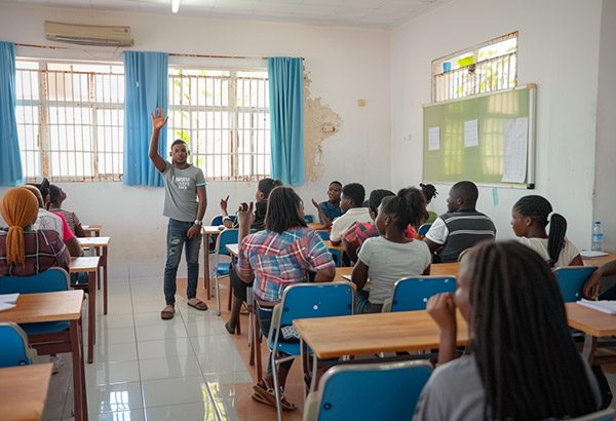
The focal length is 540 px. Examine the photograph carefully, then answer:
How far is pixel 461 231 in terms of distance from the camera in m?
4.12

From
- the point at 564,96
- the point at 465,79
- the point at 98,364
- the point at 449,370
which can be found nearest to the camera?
the point at 449,370

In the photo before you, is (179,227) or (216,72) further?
(216,72)

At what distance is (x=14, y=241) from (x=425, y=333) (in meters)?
2.31

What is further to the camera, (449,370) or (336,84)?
(336,84)

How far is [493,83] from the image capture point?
5.86 metres

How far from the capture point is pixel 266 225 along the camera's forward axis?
312 centimetres

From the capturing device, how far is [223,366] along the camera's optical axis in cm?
400

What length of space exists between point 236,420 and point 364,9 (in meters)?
5.58

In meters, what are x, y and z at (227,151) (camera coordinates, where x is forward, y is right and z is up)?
(7.67, -1.15, 0.84)

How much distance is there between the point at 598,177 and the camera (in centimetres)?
461

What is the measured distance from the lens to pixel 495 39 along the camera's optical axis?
577 centimetres

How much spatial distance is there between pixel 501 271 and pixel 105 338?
425 centimetres

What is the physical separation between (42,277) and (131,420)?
971 millimetres

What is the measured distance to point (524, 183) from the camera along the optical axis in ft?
17.6

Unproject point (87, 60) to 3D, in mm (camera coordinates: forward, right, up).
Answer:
(6906, -2820, 1926)

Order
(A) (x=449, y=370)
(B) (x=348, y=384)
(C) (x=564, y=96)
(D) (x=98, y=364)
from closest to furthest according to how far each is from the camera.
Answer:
1. (A) (x=449, y=370)
2. (B) (x=348, y=384)
3. (D) (x=98, y=364)
4. (C) (x=564, y=96)

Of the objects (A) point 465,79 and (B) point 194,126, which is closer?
(A) point 465,79

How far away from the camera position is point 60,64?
698 cm

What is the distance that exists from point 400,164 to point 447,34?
2.02 metres

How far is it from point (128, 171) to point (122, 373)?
3747 mm

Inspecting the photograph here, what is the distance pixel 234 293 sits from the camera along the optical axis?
466cm

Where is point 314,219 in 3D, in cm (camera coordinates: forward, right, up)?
(788, 10, -13)
